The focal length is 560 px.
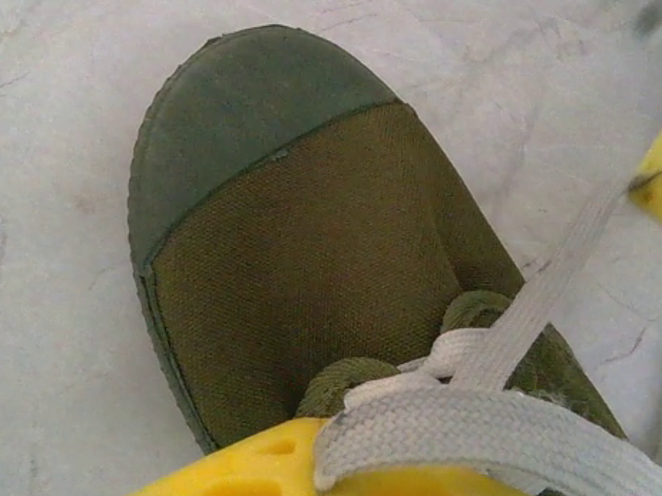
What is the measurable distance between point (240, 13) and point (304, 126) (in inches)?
2.86

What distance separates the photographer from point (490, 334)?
12.5cm

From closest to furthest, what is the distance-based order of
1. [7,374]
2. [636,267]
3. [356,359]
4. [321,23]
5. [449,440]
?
[449,440] → [356,359] → [7,374] → [321,23] → [636,267]

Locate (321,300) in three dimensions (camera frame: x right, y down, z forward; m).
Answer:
(-0.002, 0.012, 0.134)

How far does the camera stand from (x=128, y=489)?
15.0cm

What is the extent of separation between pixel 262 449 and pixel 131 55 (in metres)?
0.144

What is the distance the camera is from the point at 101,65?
0.571 feet

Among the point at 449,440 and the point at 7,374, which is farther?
the point at 7,374

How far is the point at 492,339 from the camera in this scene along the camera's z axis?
0.406 feet

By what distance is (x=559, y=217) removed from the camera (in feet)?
0.713

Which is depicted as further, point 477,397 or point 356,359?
point 356,359

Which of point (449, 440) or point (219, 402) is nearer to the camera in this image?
point (449, 440)

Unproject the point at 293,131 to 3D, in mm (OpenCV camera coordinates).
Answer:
(-10, -30, 146)

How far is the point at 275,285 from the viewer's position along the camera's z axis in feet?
0.444

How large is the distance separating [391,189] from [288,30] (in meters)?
0.056

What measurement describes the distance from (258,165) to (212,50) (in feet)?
0.113

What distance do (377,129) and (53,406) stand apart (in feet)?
0.376

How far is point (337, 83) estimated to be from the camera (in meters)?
0.155

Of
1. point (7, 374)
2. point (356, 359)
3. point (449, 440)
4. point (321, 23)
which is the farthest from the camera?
point (321, 23)

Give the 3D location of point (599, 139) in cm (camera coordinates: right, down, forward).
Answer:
(11.1, -4.5, 23.3)

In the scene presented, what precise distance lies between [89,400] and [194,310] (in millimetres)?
47

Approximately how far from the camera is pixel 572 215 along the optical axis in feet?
0.721

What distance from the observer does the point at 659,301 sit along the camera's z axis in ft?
0.733
